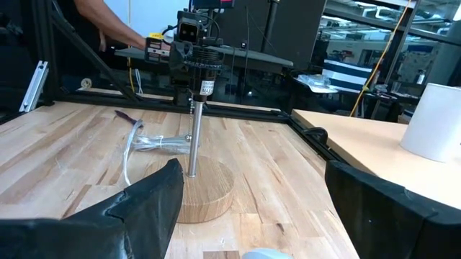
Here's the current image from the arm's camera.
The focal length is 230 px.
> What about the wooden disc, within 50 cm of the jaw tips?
Yes.
